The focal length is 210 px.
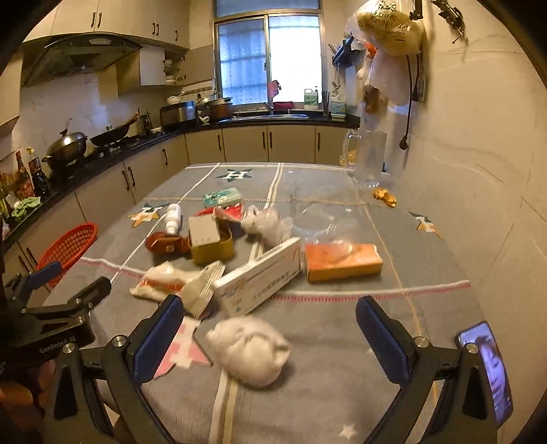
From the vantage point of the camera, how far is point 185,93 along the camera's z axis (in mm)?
1756

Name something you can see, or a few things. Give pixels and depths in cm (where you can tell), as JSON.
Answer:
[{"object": "crumpled white wad", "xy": [249, 348], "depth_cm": 14.4}, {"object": "red mesh basket", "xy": [67, 249]}, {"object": "phone", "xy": [487, 368]}, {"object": "orange box", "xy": [342, 261], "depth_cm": 24.8}, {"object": "clear jug", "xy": [369, 158]}, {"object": "long white box", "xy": [259, 277], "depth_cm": 21.4}]

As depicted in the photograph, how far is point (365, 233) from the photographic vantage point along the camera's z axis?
0.334m

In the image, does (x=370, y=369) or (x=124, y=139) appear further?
(x=124, y=139)

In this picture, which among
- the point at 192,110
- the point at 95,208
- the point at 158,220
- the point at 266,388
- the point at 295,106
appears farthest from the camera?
the point at 295,106

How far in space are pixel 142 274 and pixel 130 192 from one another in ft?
3.534

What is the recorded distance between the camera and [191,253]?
306 millimetres

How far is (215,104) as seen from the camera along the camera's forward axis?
165.3 cm

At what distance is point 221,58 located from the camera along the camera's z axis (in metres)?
1.630

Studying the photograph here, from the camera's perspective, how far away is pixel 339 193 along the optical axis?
46.1 cm

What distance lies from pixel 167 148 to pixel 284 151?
910 millimetres

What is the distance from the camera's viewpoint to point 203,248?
0.888ft

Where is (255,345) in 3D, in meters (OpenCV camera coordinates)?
(-0.011, 0.084, 0.145)

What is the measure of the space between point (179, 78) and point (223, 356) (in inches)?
99.48

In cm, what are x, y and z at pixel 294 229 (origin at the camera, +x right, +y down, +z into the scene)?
(4.2, -1.1, 34.8)

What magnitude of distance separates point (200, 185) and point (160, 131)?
1.503 m

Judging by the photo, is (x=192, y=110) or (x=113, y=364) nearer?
(x=113, y=364)

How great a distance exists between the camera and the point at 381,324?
3.10 inches
